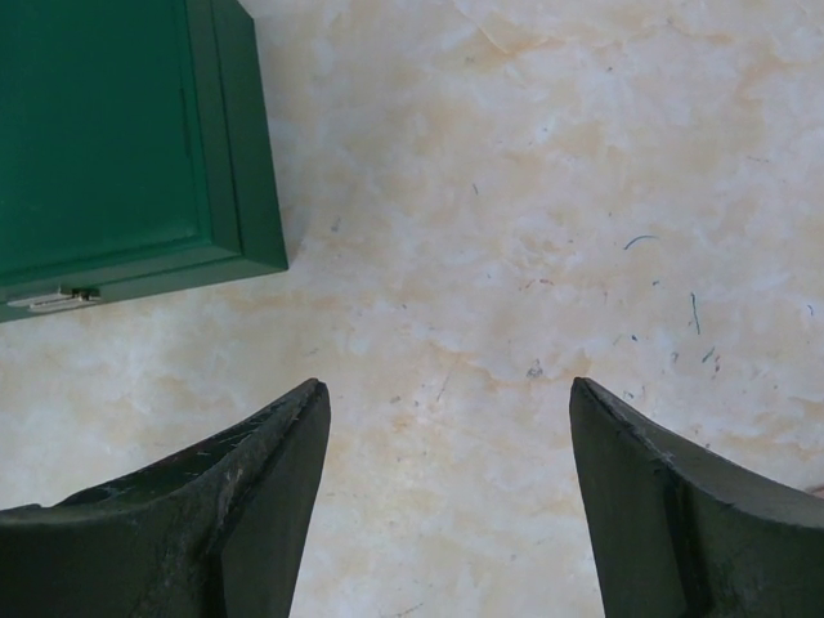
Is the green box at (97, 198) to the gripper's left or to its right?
Left
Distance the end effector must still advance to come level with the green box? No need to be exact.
138mm
